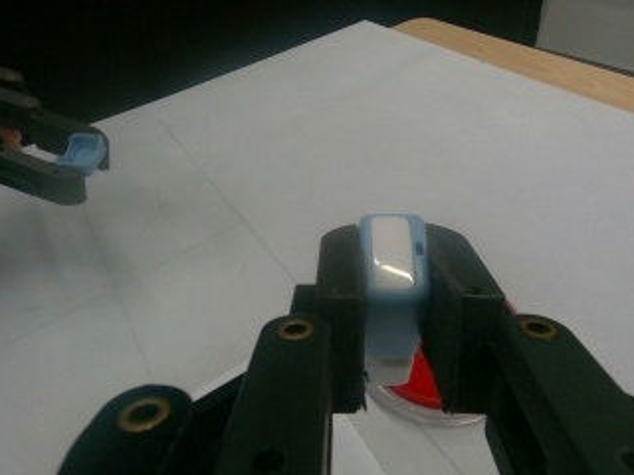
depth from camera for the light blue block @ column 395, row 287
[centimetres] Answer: Around 8.7 centimetres.
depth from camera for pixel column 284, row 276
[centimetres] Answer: Around 26.5 centimetres.
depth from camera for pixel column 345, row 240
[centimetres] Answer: Around 9.7 centimetres.
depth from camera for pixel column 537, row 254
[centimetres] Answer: Around 24.2 centimetres.
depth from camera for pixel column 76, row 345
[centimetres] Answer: Around 25.6 centimetres.
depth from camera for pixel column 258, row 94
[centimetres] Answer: Around 44.7 centimetres.
